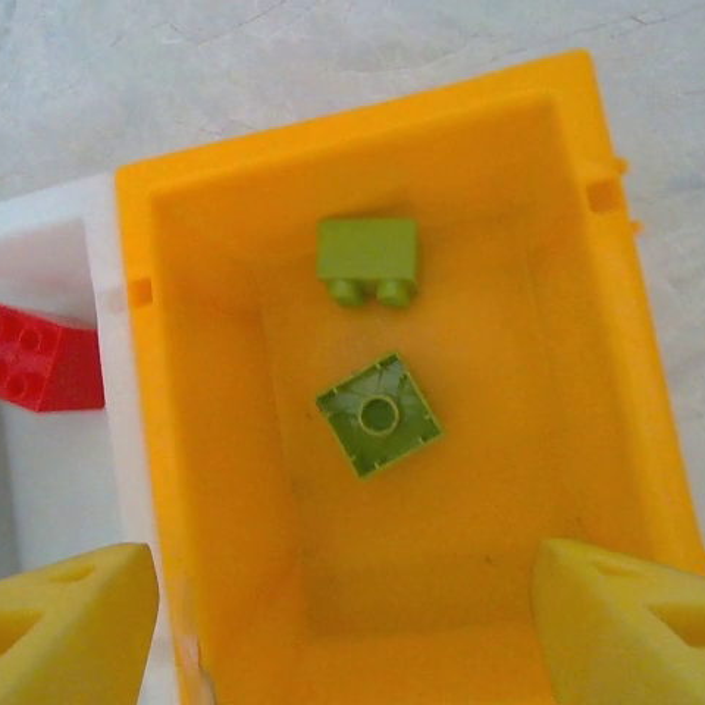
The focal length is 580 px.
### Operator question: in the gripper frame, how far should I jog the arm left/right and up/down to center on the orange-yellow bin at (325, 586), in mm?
4 mm to the left, then 94 mm down.

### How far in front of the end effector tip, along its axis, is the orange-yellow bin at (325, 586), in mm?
About 81 mm.

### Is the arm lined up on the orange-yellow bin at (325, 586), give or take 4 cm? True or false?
false

